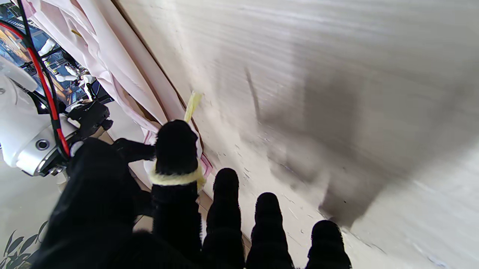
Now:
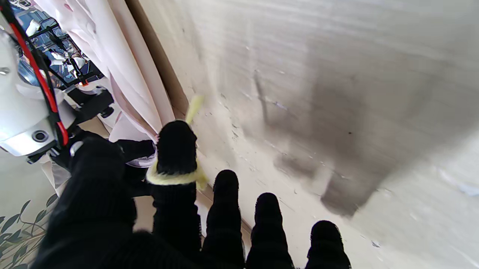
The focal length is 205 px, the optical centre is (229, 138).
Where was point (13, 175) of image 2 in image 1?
[31, 195]
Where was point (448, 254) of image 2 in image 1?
out of view
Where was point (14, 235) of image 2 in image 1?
[32, 254]
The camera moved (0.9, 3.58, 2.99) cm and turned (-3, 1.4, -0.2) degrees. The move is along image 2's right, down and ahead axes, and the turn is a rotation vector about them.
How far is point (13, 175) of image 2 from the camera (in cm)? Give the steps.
Match in image 1: (31, 195)
Lens distortion: too large to triangulate
Estimated depth ≈ 65.0 cm
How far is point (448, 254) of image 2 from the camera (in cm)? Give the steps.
Match in image 1: out of view, so can't triangulate
Estimated depth ≈ 9.8 cm
